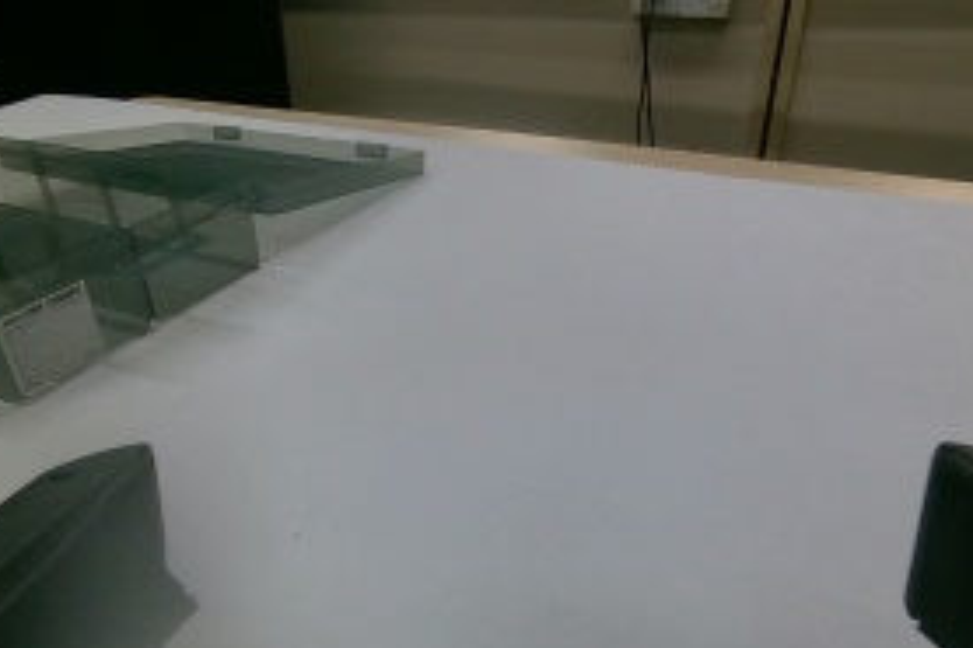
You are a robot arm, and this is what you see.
Prompt: teleop here, will the white label at 50,341 fit between the pads at 0.51 in open? True or false?
Response: False.

